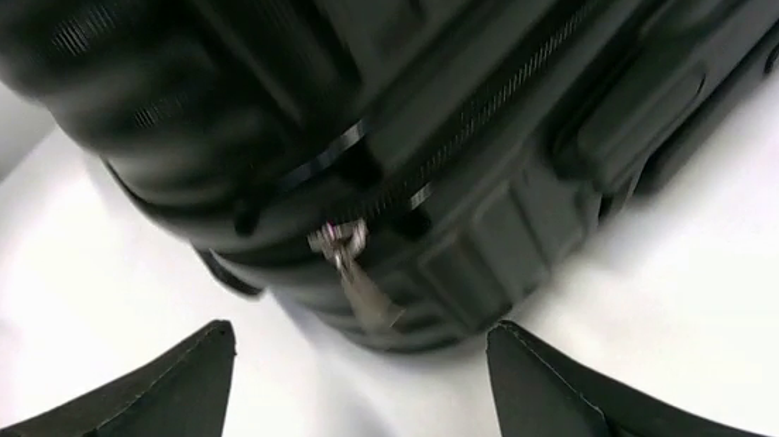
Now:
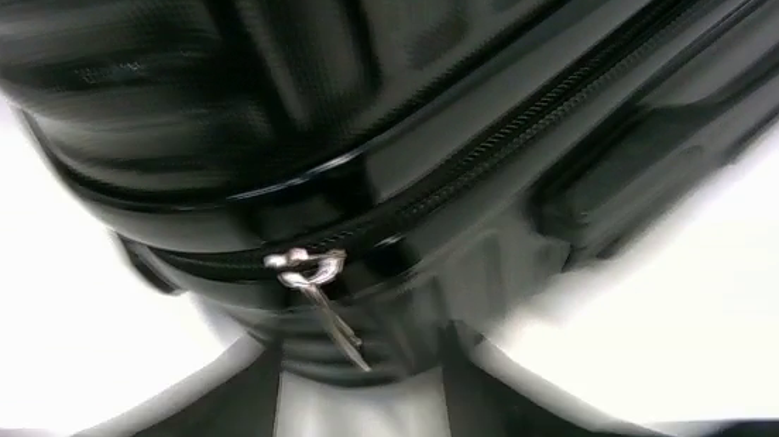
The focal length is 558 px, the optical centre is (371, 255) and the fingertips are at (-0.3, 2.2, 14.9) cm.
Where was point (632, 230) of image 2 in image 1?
[665, 162]
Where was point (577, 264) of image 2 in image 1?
[616, 204]
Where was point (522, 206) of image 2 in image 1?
[540, 155]
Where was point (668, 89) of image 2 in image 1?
[667, 12]
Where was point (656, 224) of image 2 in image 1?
[704, 151]
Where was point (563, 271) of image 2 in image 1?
[604, 214]
